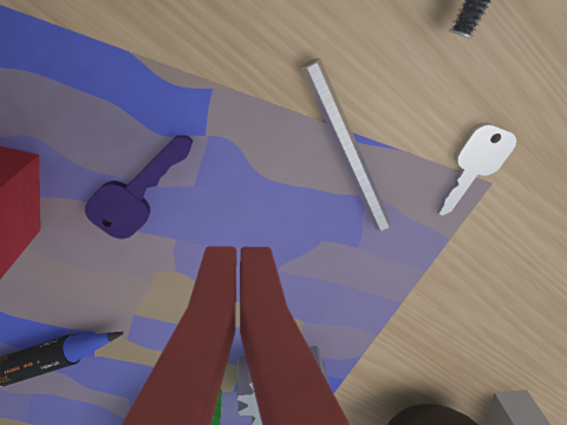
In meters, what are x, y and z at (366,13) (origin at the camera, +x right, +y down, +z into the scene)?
(0.027, -0.065, 0.129)

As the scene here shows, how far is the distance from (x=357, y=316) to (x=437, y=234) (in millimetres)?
58

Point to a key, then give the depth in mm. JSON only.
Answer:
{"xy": [130, 197], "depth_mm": 150}

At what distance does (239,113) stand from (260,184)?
3.0 centimetres

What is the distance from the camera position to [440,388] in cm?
23.7

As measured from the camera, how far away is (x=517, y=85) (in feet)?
0.48

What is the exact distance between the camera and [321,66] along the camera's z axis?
0.13 meters

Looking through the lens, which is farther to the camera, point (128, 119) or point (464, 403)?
point (464, 403)

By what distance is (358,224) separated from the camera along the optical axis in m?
0.17

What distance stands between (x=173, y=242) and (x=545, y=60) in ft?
0.51

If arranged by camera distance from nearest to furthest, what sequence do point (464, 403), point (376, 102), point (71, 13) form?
point (71, 13) → point (376, 102) → point (464, 403)

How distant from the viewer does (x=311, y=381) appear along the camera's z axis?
6.9cm

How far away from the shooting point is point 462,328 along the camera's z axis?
21.1 centimetres

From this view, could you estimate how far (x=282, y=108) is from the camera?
142 mm

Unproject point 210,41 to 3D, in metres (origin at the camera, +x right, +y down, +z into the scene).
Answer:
(-0.024, -0.057, 0.128)

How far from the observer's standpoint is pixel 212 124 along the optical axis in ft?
0.47

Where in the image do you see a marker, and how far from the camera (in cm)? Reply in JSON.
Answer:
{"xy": [5, 371], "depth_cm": 18.2}

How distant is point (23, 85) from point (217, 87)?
68mm
